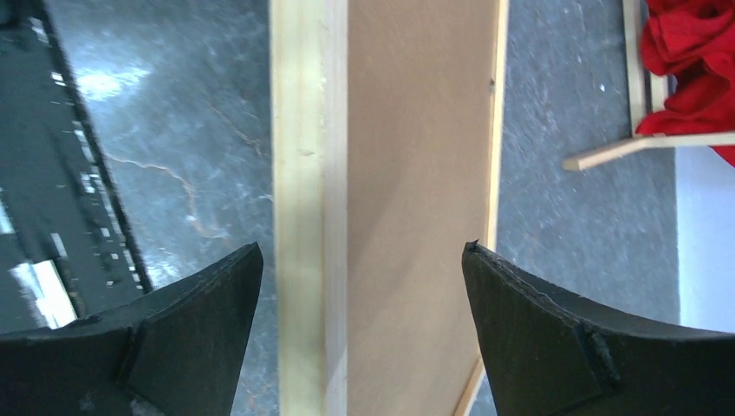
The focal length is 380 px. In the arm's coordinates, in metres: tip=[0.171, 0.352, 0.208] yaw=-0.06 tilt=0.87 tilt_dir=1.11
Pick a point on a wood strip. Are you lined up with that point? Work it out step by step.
Wood strip: pixel (307, 22)
Where the gripper would land if lowered straight down: (360, 250)
Offset right in the image: about -0.028 m
Offset up in the image: about 0.075 m
Image right, in the arm's axes = (cos(yaw), sin(yaw)) = (cos(-0.06), sin(-0.06)) = (0.998, -0.060)
Image up, in the arm's axes = (-sin(yaw), cos(yaw)) = (0.060, 0.998)
Move = offset right * image right + offset up * image up = -0.028 * (0.998, -0.060) + 0.075 * (0.060, 0.998) = (-0.023, 0.077) m
New position = tip + move = (0.171, 0.352) + (-0.023, 0.077) = (0.148, 0.429) m
Length of the move = sqrt((-0.023)^2 + 0.077^2) = 0.080 m
Lined up (within 0.02 m)? 0.080 >= 0.02, so no
